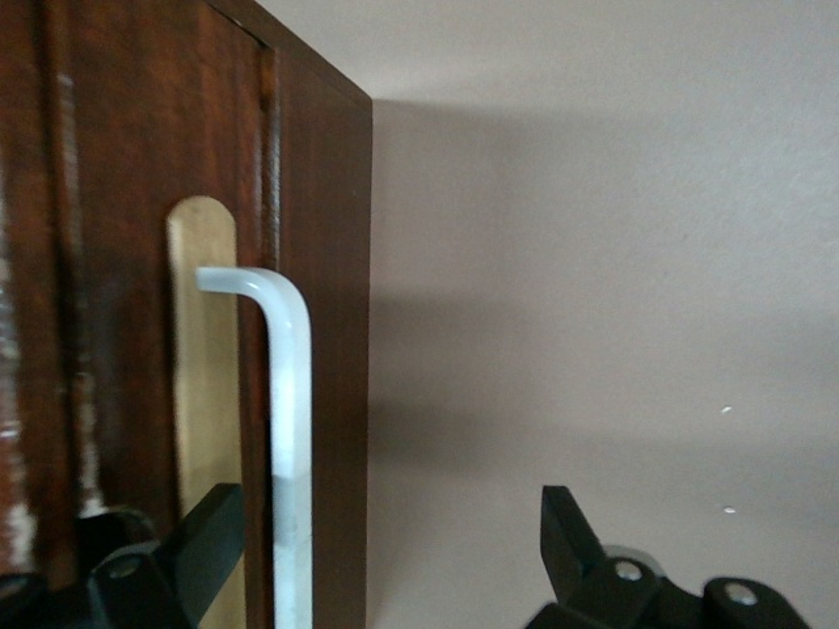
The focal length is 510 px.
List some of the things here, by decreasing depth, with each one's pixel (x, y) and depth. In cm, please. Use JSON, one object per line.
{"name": "white door handle", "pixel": [283, 308], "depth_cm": 14.4}
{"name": "brown wooden door", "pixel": [113, 114], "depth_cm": 12.0}

